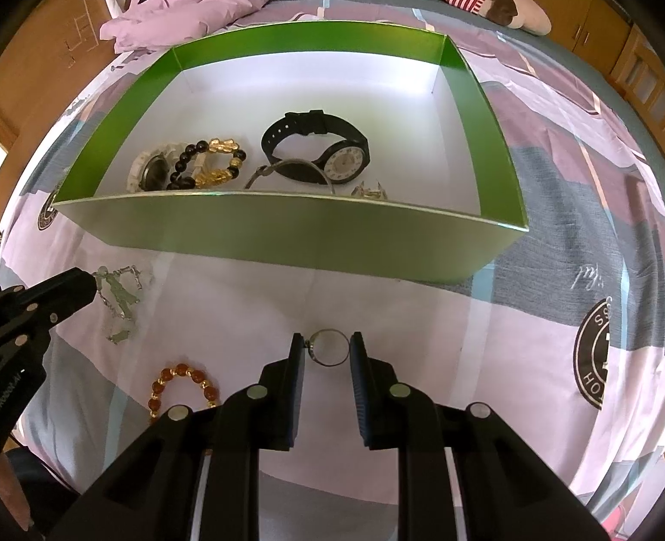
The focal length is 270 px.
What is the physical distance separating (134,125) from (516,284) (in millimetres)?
332

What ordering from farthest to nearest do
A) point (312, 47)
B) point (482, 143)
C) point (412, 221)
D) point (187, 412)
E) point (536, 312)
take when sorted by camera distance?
point (312, 47)
point (536, 312)
point (482, 143)
point (412, 221)
point (187, 412)

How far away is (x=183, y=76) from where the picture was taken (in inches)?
7.83

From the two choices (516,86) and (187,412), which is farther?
(516,86)

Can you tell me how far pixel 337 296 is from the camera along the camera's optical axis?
14.7 centimetres

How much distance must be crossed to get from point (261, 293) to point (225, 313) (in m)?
0.026

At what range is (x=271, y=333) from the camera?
0.141 m

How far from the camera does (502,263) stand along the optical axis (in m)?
0.150

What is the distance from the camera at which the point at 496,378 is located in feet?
0.417

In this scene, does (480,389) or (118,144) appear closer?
(480,389)

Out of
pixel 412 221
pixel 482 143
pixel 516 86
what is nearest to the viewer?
pixel 412 221

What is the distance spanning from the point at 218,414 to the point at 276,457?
7.8cm

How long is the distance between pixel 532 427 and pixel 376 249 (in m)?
0.157

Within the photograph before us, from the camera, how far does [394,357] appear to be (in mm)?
135

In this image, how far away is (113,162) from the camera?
5.99 inches

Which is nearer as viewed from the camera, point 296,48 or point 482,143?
point 482,143

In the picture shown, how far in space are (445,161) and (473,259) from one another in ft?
0.342

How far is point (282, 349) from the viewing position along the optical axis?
0.138 metres

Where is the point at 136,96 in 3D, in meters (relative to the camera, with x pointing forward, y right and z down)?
(0.150, -0.176, -0.159)

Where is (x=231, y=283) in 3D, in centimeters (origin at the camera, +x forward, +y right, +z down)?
(15.1, -6.0, 0.7)

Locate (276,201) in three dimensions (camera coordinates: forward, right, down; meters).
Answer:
(0.089, -0.020, -0.024)

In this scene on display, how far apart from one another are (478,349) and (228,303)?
0.494 feet

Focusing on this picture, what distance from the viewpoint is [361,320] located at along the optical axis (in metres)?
0.142
